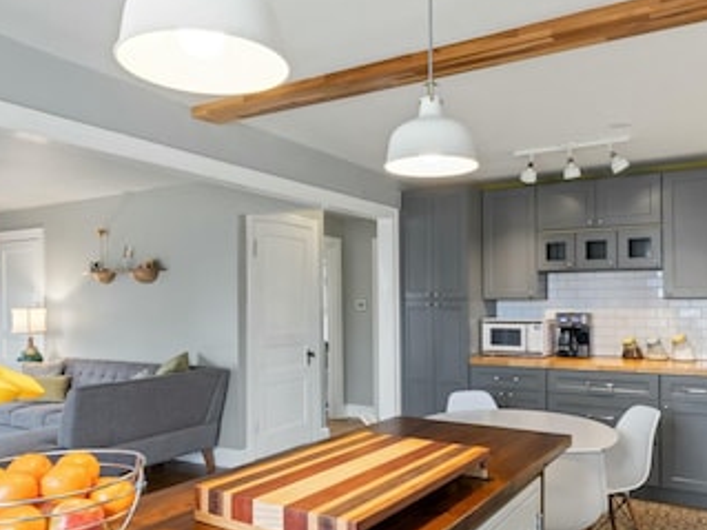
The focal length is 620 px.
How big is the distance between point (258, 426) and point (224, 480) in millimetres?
3948

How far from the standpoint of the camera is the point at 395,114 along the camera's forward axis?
11.6ft

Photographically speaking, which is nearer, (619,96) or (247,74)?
(247,74)

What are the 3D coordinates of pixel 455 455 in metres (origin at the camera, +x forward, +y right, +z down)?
(1.38, 0.24, 0.44)

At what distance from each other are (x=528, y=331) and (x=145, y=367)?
10.7ft

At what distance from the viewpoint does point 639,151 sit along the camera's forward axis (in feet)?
13.7

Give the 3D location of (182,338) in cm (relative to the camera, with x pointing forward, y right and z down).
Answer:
(545, -145, 65)

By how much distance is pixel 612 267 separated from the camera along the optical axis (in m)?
4.44

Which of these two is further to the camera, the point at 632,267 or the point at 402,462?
the point at 632,267

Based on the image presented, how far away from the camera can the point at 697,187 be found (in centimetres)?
414

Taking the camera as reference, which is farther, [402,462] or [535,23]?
[535,23]

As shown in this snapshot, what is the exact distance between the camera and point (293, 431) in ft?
17.8

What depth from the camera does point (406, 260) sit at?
17.1ft

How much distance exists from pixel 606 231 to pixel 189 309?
11.4 ft

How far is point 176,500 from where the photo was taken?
4.31 ft

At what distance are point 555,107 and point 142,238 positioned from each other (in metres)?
3.96

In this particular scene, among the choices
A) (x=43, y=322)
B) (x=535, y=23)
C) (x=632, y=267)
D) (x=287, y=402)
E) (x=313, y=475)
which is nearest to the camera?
(x=313, y=475)

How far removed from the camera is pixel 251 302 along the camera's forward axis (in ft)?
16.9

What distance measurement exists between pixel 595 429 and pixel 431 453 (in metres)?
1.71

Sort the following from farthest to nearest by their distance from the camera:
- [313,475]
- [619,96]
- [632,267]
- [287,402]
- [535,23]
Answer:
1. [287,402]
2. [632,267]
3. [619,96]
4. [535,23]
5. [313,475]

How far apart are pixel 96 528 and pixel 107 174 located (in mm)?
4671

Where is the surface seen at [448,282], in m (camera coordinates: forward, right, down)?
(4.98, 0.79, 0.15)

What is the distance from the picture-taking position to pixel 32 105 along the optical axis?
273cm
